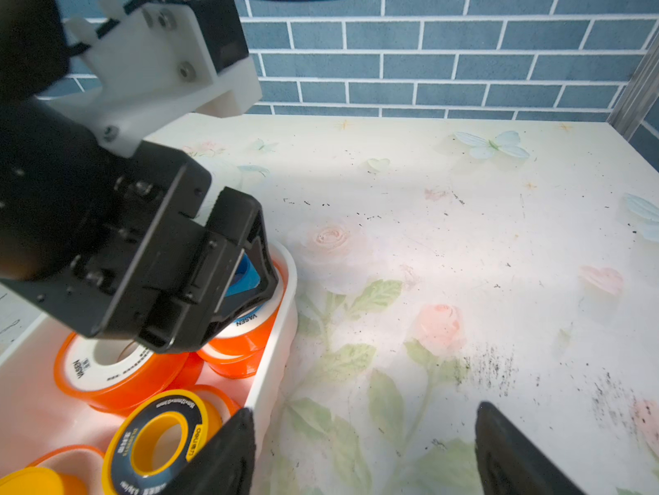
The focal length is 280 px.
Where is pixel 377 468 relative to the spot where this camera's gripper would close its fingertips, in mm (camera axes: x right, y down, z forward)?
(22, 83, 85)

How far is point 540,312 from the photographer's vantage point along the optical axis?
0.236m

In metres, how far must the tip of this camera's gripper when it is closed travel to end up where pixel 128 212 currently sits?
0.105

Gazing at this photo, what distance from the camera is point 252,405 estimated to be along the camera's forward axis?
151mm

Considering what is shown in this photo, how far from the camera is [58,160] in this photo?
9.0 cm

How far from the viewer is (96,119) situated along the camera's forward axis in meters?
0.093

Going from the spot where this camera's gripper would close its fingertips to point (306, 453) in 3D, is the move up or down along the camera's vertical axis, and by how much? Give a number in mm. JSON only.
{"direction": "down", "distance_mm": 78}

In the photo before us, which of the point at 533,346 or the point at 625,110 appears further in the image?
the point at 625,110

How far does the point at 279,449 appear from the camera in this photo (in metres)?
0.192

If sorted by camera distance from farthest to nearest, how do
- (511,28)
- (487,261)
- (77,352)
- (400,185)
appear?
(511,28) > (400,185) > (487,261) > (77,352)

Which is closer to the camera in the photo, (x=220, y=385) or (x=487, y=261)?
(x=220, y=385)

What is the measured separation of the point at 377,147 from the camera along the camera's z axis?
45.4 centimetres

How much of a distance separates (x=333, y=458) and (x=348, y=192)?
0.927ft

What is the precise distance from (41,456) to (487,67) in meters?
0.671

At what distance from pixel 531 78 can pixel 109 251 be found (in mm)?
615

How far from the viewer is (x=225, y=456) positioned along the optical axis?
0.077 m

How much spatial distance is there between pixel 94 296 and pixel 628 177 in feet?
1.855

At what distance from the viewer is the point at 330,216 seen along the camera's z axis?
35.0 cm

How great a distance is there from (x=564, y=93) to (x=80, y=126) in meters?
0.650

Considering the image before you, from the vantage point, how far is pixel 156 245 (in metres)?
0.107

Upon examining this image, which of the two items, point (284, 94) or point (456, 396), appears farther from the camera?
point (284, 94)

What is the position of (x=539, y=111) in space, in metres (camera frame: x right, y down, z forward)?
(0.390, -0.235, 0.483)

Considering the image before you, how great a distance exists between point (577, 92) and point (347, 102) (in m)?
0.408

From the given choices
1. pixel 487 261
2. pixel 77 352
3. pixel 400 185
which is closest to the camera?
pixel 77 352

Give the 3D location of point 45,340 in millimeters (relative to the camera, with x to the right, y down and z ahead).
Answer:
(-187, 58, 204)

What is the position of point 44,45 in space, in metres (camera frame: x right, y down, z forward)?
(-0.069, -0.045, 0.077)

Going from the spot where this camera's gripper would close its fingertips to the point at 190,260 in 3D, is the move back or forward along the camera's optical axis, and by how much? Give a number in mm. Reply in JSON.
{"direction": "forward", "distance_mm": 26}
